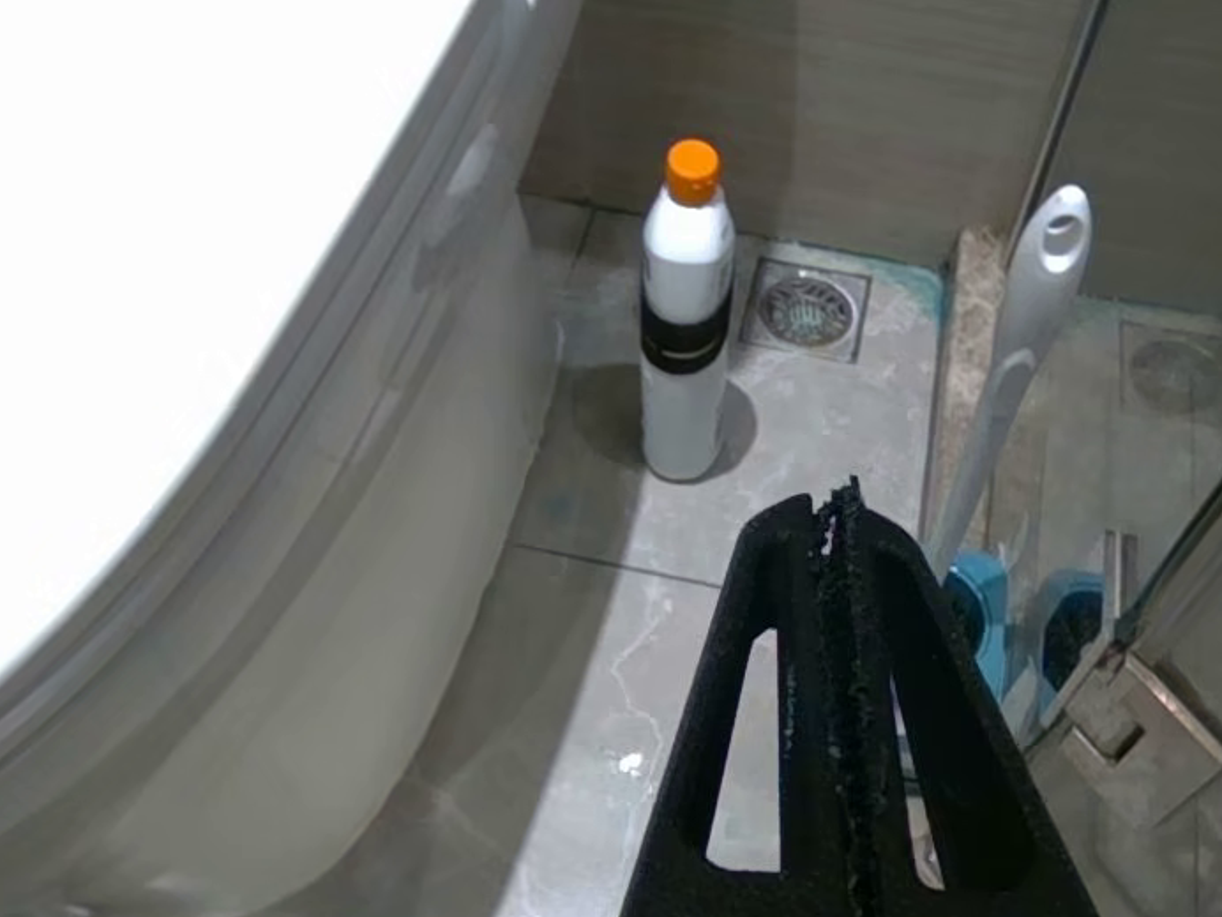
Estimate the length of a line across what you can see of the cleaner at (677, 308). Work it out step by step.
Actual size: about 5.8 cm
Edge pixels: (641, 307), (731, 310)
Size in the image = sqrt((731 - 641)^2 + (310 - 307)^2) = 90 px
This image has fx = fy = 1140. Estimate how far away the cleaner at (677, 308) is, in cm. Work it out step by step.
Depth = focal length * actual size / size in the image = 1140 * 5.8 / 90 = 73.5 cm
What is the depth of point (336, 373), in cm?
42.4
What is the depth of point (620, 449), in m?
0.880
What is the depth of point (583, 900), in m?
0.719
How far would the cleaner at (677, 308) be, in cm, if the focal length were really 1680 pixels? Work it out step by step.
Depth = focal length * actual size / size in the image = 1680 * 5.8 / 90 = 108.3 cm
